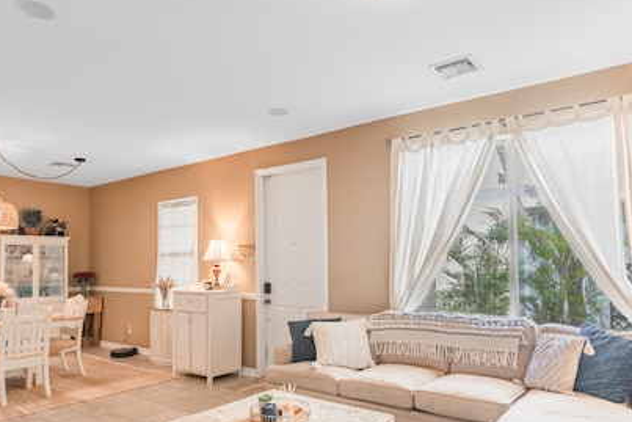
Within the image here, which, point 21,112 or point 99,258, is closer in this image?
point 21,112

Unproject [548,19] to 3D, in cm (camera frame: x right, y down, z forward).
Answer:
(134, -110, 286)

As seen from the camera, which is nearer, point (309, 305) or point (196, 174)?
point (309, 305)

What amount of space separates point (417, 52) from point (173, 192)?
4.24 m

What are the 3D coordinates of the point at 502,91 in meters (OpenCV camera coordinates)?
(1.52, -0.96, 3.95)

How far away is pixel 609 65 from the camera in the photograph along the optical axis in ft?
11.5

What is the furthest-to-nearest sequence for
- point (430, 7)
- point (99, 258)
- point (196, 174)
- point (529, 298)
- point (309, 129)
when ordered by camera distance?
point (99, 258) → point (196, 174) → point (309, 129) → point (529, 298) → point (430, 7)

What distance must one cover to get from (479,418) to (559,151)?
209cm

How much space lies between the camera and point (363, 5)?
8.53ft

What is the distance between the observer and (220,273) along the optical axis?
18.3 feet

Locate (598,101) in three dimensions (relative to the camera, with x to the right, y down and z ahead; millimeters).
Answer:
(2040, -779, 3536)

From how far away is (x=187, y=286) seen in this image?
19.8 feet

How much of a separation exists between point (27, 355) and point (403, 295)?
3.74 meters

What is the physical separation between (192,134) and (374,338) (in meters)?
2.82

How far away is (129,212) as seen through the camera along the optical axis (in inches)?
275

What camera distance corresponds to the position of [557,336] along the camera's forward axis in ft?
10.4

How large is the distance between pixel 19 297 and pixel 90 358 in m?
1.40

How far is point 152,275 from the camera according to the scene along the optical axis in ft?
21.5

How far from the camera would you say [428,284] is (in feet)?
13.2

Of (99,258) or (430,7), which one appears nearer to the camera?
(430,7)

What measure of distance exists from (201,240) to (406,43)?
386 cm

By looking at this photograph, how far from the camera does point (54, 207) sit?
7.10 meters

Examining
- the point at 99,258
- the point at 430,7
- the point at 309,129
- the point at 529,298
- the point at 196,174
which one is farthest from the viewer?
the point at 99,258
